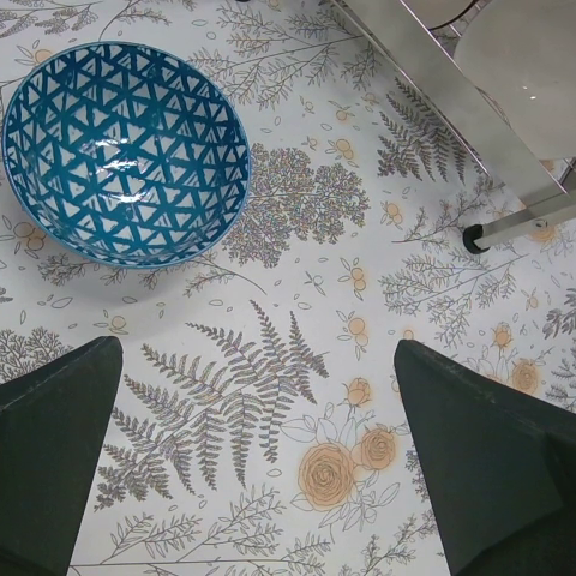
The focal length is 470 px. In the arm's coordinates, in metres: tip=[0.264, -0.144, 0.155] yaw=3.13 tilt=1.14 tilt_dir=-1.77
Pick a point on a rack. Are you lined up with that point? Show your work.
Rack: at (419, 53)
Going straight down, the gripper lands at: (170, 373)
Gap right in the image ≈ 0.138 m
Gap up in the image ≈ 0.205 m
Image right, in the arm's axes = (cos(yaw), sin(yaw)) = (cos(3.13), sin(3.13)) = (-1.000, 0.012)
Image up, in the arm's axes = (-sin(yaw), cos(yaw)) = (-0.012, -1.000)
Move = gap right · image right + gap up · image up = 0.138 · (-1.000, 0.012) + 0.205 · (-0.012, -1.000) = (-0.140, -0.203) m
Goal = tip + move = (0.264, -0.144) + (-0.140, -0.203) = (0.124, -0.347) m
Distance to move = √((-0.140)² + (-0.203)²) = 0.247 m
Lined up (within 0.02 m)? 0.247 ≥ 0.02, so no
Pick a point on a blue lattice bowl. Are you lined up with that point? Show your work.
Blue lattice bowl: at (125, 150)
Going straight down, the gripper lands at: (170, 373)
Gap right in the image ≈ -0.035 m
Gap up in the image ≈ 0.126 m
Image right, in the arm's axes = (cos(yaw), sin(yaw)) = (cos(3.13), sin(3.13)) = (-1.000, 0.012)
Image up, in the arm's axes = (-sin(yaw), cos(yaw)) = (-0.012, -1.000)
Move = gap right · image right + gap up · image up = -0.035 · (-1.000, 0.012) + 0.126 · (-0.012, -1.000) = (0.033, -0.126) m
Goal = tip + move = (0.264, -0.144) + (0.033, -0.126) = (0.297, -0.270) m
Distance to move = √(0.033² + (-0.126)²) = 0.130 m
Lined up (within 0.02 m)? 0.130 ≥ 0.02, so no
